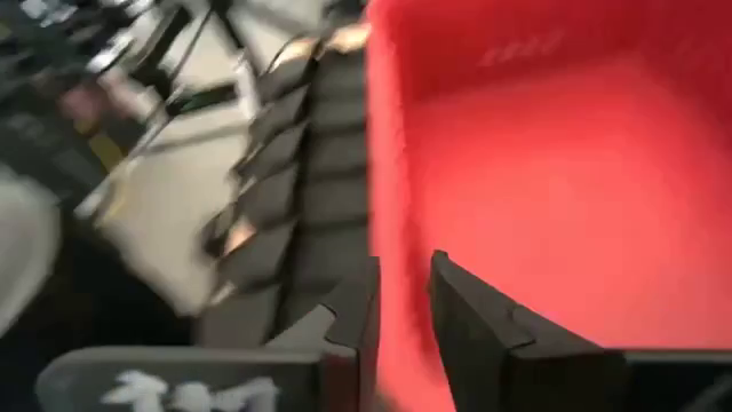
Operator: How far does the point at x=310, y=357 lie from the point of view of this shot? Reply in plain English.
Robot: From where the picture was taken, the point at x=310, y=357 is about 3.3 cm away.
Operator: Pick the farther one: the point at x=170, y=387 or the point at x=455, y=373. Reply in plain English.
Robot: Of the point at x=170, y=387 and the point at x=455, y=373, the one sitting further away is the point at x=455, y=373.
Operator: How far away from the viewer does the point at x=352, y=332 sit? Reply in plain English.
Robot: Looking through the camera, the point at x=352, y=332 is about 6.2 cm away.
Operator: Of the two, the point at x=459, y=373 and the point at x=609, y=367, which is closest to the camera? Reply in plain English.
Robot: Depth-wise, of the point at x=459, y=373 and the point at x=609, y=367, the nearer is the point at x=609, y=367.
